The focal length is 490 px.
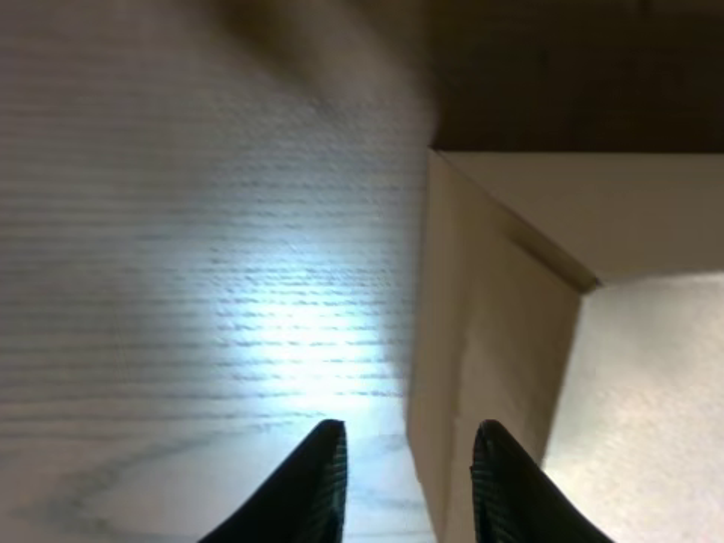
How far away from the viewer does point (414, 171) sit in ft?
0.545

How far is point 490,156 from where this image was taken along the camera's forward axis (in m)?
0.162

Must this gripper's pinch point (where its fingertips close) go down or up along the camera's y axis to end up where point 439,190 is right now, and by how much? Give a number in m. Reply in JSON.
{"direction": "up", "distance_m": 0.061}

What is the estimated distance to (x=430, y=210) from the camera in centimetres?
17.2

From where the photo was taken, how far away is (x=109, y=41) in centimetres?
13.8

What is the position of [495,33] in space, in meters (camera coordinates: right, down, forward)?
(0.042, -0.075, 0.150)

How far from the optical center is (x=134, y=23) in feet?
0.450

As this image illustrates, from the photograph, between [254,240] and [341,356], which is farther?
[341,356]

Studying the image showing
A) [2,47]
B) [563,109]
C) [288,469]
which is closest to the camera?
[288,469]

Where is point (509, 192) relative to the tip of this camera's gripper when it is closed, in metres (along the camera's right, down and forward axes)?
(0.031, -0.054, 0.030)

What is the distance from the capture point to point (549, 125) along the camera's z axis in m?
0.166

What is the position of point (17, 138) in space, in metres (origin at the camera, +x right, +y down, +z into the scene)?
(-0.096, -0.037, 0.145)

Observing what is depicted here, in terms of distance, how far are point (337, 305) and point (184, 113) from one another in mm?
81

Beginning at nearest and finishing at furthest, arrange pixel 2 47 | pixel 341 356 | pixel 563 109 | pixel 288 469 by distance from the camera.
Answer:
pixel 288 469 < pixel 2 47 < pixel 563 109 < pixel 341 356

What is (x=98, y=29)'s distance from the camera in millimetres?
136

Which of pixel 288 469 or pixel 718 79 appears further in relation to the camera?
pixel 718 79

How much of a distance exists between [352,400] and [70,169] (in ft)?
0.422

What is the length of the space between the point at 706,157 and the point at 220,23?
17.7 cm

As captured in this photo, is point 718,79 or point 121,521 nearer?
point 718,79

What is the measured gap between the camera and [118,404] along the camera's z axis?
189 millimetres

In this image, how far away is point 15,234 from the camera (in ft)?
0.515

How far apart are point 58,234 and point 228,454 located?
0.351ft

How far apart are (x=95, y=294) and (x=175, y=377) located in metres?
0.041

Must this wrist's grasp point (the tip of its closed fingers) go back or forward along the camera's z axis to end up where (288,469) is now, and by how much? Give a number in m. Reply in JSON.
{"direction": "back", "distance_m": 0.022}

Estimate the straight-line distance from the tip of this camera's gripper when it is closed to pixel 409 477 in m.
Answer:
0.152

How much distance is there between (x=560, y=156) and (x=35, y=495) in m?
0.237

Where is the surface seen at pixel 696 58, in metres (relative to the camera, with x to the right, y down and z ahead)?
(0.118, -0.076, 0.162)
